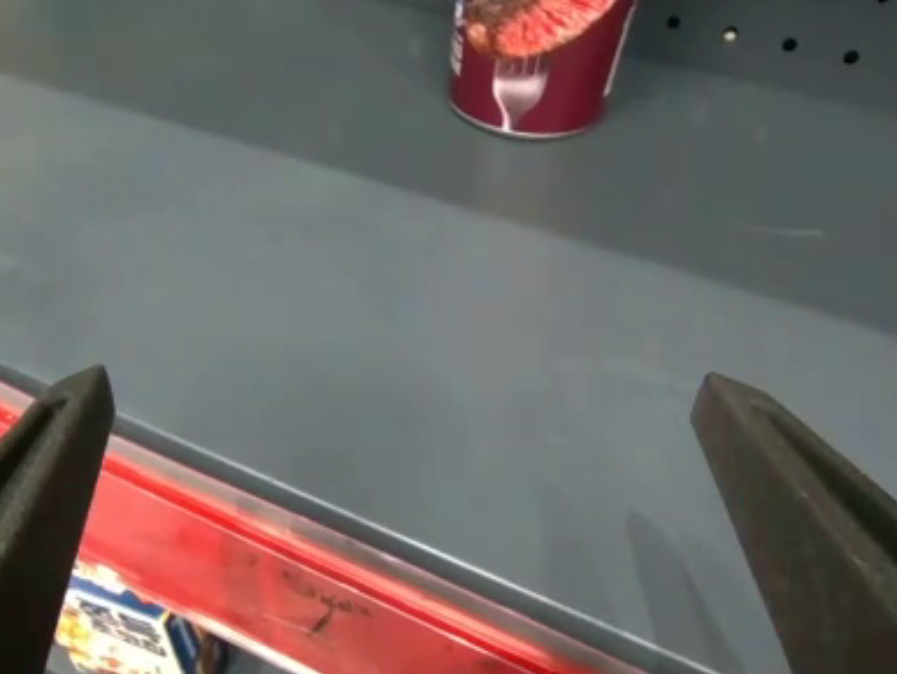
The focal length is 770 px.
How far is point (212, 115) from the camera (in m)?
0.29
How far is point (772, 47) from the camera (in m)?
0.31
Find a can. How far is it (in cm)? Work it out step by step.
Location: (535, 47)
Opposite edges: (451, 68), (616, 68)
Span in the image = 616 - 451 = 165 px
Physical span ~ 5.9 cm
Depth = focal length * physical span / span in the image = 770 * 5.9 / 165 = 27.5 cm
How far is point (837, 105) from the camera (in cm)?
29.9
